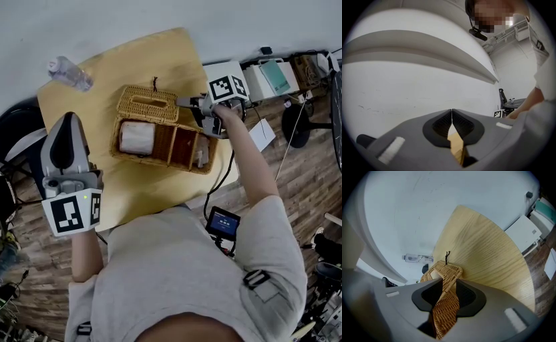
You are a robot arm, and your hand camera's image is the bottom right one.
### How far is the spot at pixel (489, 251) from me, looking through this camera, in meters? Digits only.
0.078

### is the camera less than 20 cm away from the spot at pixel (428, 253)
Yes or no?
No

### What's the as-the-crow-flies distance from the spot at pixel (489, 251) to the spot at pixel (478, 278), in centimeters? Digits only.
5.8

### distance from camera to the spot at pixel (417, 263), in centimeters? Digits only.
58.5

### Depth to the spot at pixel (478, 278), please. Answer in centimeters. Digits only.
8.8

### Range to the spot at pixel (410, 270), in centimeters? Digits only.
75.4

